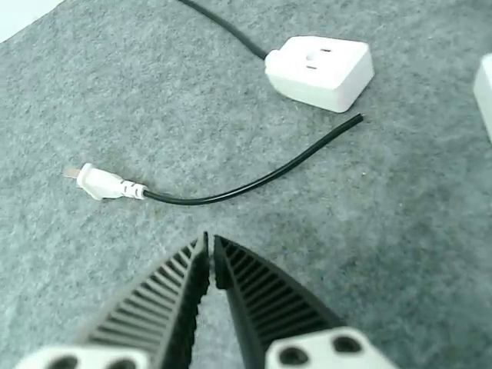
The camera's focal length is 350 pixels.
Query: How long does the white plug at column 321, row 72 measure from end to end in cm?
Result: 5.3
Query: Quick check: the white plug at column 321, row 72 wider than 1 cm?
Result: yes
